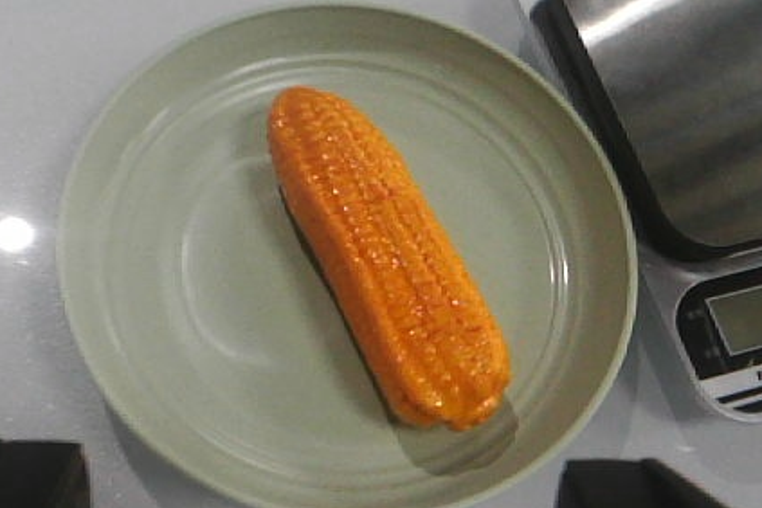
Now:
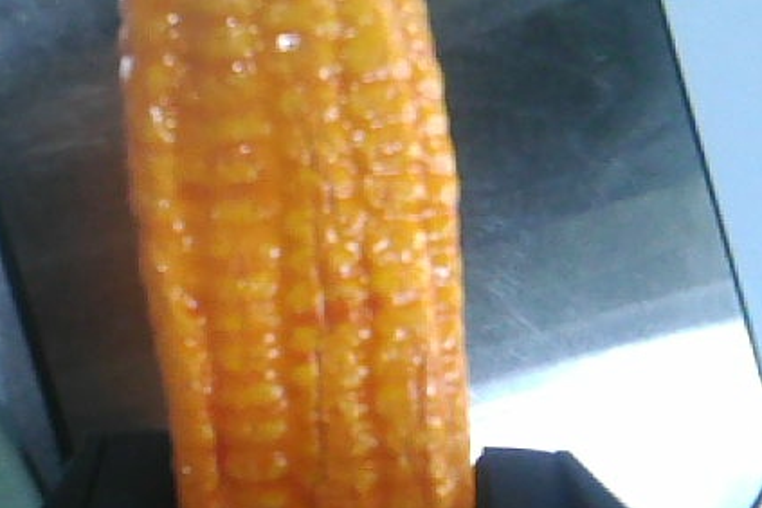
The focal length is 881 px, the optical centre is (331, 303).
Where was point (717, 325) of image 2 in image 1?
out of view
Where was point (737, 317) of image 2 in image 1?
out of view
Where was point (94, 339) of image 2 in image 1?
[618, 80]
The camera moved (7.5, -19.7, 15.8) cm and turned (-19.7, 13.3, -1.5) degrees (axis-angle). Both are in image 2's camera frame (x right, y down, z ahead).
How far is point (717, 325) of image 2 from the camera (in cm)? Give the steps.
Same point in image 1: out of view, so can't triangulate
Estimated depth ≈ 18.4 cm
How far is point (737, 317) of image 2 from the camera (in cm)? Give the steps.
Same point in image 1: out of view, so can't triangulate
Estimated depth ≈ 18.6 cm
